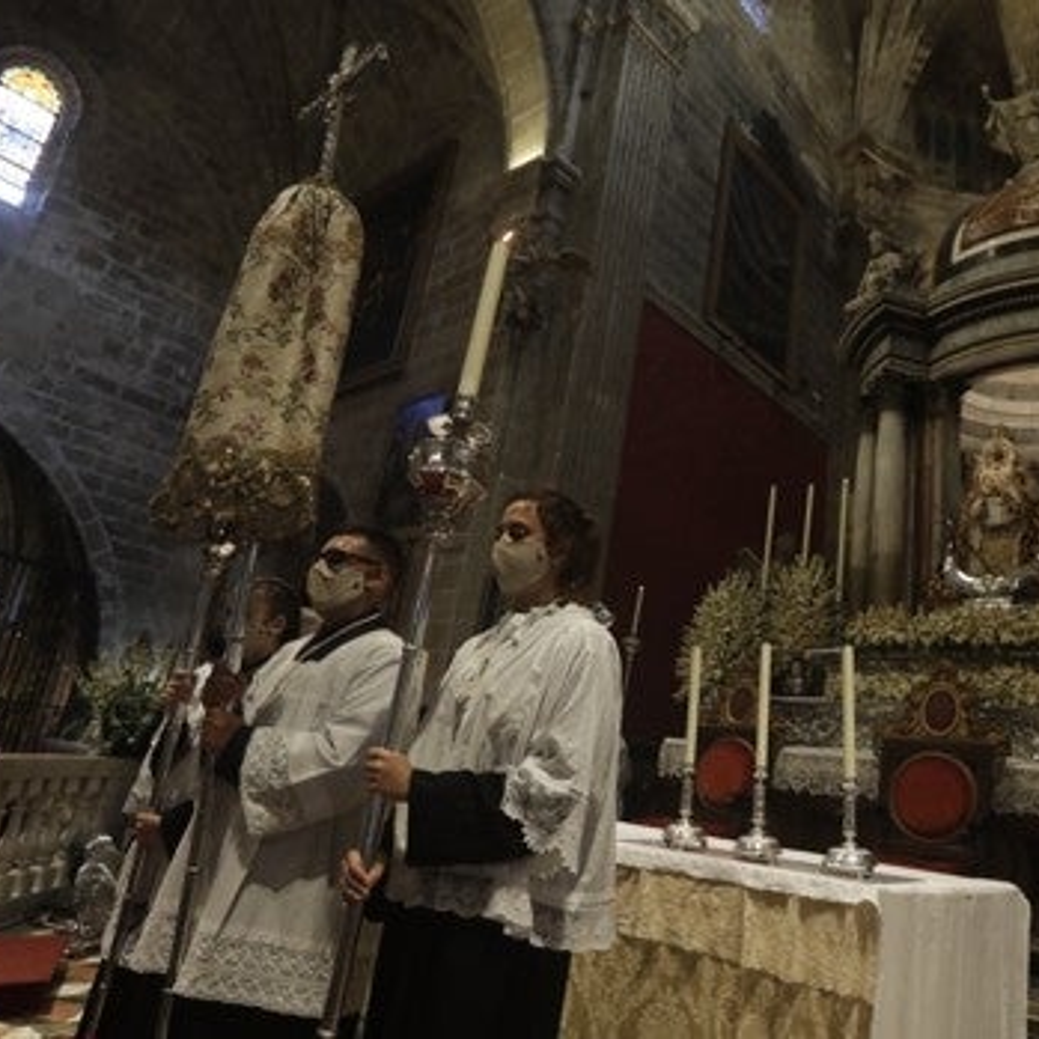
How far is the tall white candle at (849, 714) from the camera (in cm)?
237.7
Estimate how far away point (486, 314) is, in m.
1.67
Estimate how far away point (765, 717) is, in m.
2.49
